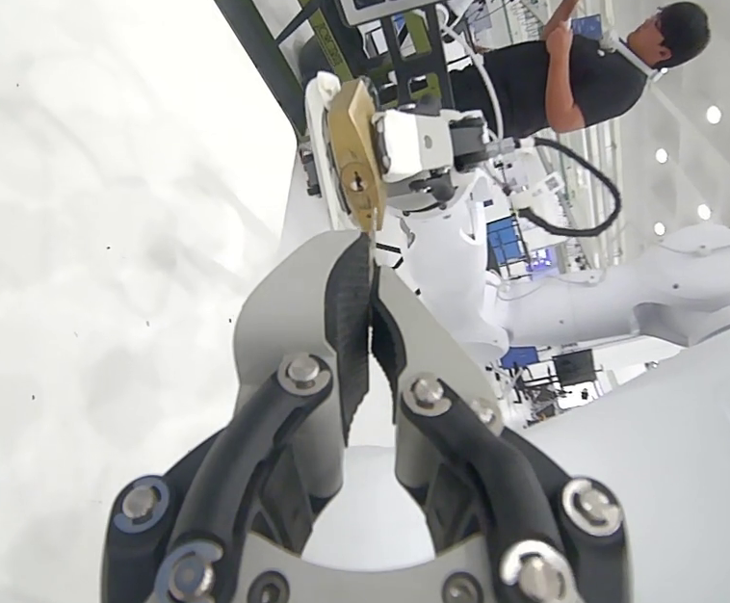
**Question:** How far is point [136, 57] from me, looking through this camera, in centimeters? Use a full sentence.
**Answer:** Point [136, 57] sits 39.4 centimeters from the camera.

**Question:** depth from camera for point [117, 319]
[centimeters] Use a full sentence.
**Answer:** Along the camera's viewing axis, point [117, 319] is 32.0 centimeters out.

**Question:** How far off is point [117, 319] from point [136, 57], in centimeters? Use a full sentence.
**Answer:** From point [136, 57] to point [117, 319] it is 24.2 centimeters.

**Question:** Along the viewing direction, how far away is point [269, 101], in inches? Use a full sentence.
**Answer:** Point [269, 101] lies at roughly 25.1 inches from the camera.

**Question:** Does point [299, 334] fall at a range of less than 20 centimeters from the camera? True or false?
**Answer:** True.

